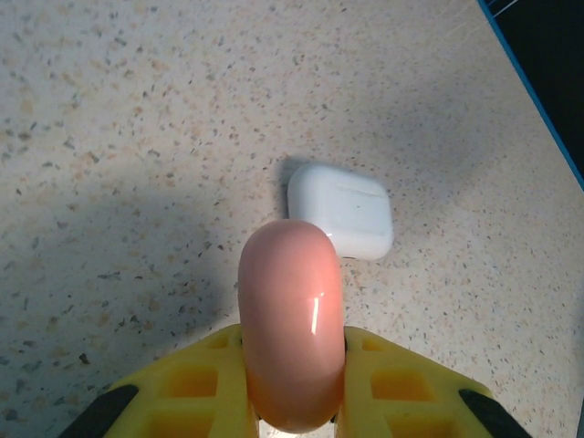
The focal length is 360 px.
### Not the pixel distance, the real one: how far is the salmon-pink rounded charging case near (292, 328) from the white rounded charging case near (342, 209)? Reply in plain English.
104 mm

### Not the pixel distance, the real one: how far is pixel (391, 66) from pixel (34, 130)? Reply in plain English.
242 mm

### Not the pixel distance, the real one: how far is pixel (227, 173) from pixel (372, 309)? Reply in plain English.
99 mm

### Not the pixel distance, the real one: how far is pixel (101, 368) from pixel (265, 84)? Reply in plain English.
150 mm

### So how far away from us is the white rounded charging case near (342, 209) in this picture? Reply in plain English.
Somewhere near 162 mm.

